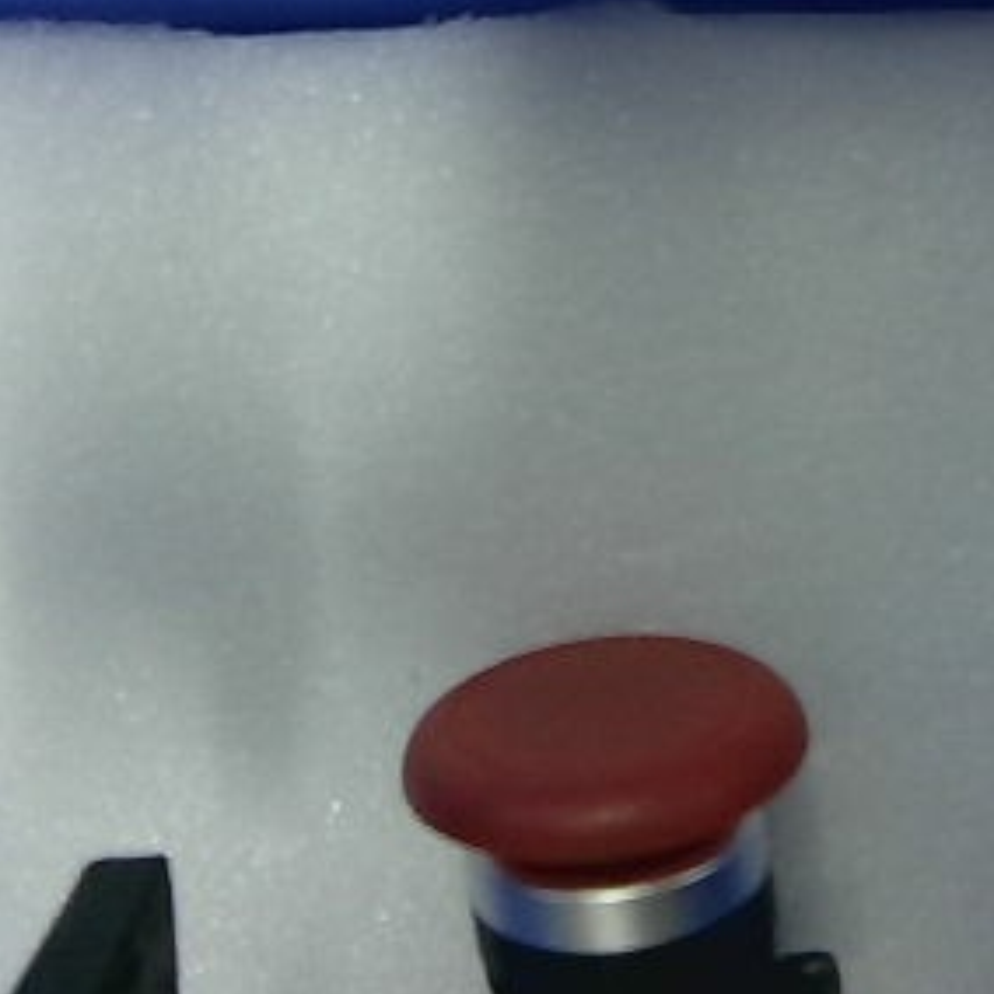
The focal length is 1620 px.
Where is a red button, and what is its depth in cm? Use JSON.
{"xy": [593, 757], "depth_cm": 14.4}
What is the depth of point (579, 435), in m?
0.171
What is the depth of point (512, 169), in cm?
16.7
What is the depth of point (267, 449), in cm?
17.1
